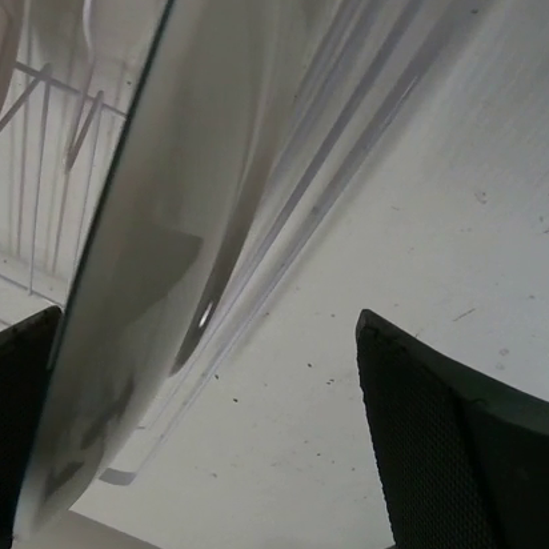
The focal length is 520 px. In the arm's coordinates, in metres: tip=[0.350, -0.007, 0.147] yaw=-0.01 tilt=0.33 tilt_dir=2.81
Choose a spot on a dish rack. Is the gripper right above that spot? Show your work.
Dish rack: pixel (1, 253)
Spot straight below the gripper: (310, 100)
Gap right in the image ≈ -0.226 m
Gap up in the image ≈ -0.166 m
Image right, in the arm's axes = (cos(yaw), sin(yaw)) = (cos(-0.01), sin(-0.01)) = (1.000, -0.010)
Image up, in the arm's axes = (-sin(yaw), cos(yaw)) = (0.010, 1.000)
Move = gap right * image right + gap up * image up = -0.226 * (1.000, -0.010) + (-0.166) * (0.010, 1.000) = (-0.228, -0.164) m
New position = tip + move = (0.350, -0.007) + (-0.228, -0.164) = (0.122, -0.171) m
Length of the move = sqrt((-0.228)^2 + (-0.164)^2) = 0.281 m
Lined up (within 0.02 m)? 0.281 >= 0.02, so no
